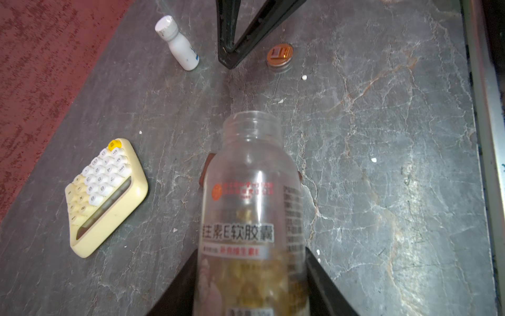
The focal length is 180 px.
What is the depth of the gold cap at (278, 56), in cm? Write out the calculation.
Real size ≈ 3.6 cm
Edges: (267, 56), (292, 56)
Size in pixels = 292 - 267 = 25 px
Distance = focal length · real size / size in pixels = 180 · 3.6 / 25 = 25.9 cm
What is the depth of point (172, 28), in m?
0.27
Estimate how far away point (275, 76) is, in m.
0.26
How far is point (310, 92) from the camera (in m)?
0.23
